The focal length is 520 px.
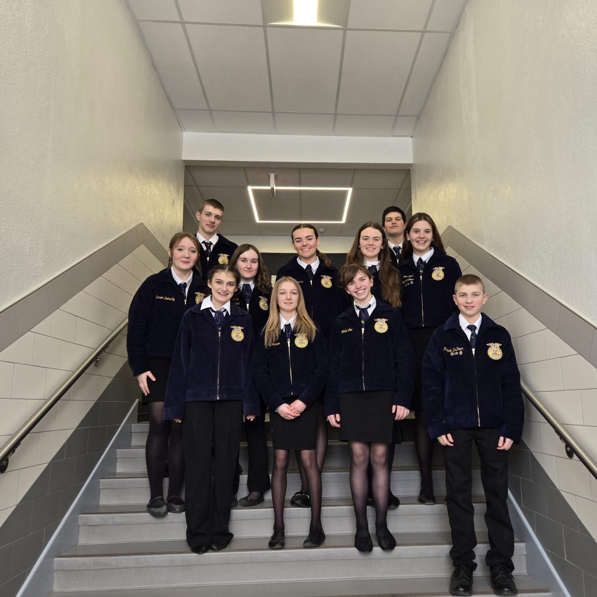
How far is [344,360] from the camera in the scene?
279 cm

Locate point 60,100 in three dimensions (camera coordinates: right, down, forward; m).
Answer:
(-1.24, -1.03, 2.71)

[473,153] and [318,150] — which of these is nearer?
[473,153]

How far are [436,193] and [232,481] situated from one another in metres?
3.28

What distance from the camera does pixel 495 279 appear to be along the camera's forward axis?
3227mm

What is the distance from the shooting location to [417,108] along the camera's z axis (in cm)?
537

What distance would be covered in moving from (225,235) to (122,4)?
5.30m

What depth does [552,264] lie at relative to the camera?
2484mm

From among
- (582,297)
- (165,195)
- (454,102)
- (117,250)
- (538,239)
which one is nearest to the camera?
(582,297)

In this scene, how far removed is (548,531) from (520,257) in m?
1.39

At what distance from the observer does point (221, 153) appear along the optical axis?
581 centimetres

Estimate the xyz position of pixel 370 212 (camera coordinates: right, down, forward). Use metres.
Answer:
(1.10, -1.31, 7.95)

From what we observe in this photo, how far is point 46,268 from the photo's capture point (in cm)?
254

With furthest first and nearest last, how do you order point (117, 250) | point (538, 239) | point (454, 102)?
point (454, 102) > point (117, 250) > point (538, 239)

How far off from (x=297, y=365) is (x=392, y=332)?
54 cm

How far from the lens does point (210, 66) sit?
4.68 m

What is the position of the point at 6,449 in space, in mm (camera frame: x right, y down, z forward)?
(-1126, 583, 2012)

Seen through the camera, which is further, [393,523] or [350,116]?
[350,116]

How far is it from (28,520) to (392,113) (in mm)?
4810

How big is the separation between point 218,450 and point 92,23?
8.84 ft

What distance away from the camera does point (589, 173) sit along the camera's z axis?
2150 mm

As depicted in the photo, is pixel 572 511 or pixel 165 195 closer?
pixel 572 511

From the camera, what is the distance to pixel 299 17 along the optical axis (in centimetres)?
409
